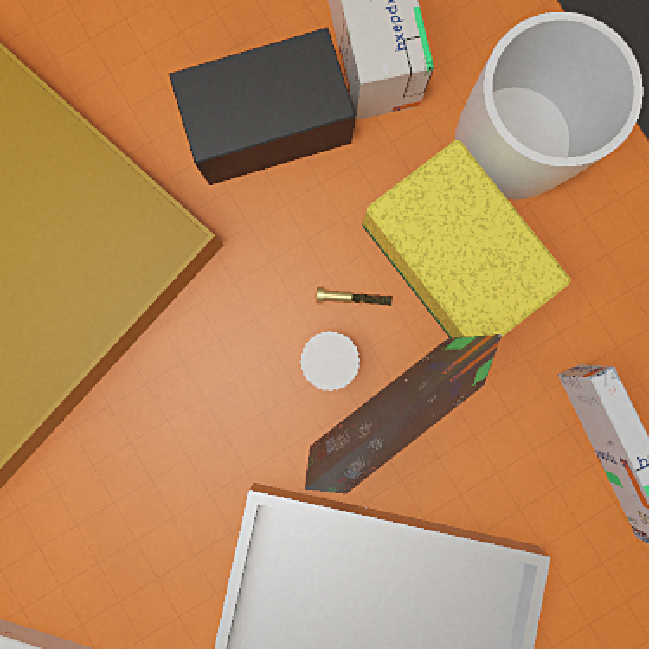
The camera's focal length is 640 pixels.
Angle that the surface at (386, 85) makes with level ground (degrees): 89
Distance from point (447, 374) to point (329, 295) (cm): 11.1
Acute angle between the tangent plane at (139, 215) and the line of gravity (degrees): 90
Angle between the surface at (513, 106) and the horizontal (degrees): 0
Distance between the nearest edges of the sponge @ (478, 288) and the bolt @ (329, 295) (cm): 1.1
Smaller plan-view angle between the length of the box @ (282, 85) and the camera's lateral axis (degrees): 17
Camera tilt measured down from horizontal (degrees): 88
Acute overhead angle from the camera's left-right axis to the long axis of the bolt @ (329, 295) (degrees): 5
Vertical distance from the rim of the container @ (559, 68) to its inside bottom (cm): 6.9
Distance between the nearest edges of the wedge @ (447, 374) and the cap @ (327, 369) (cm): 1.5
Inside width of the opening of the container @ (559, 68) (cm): 6.3
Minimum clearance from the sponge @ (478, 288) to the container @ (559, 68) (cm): 0.3
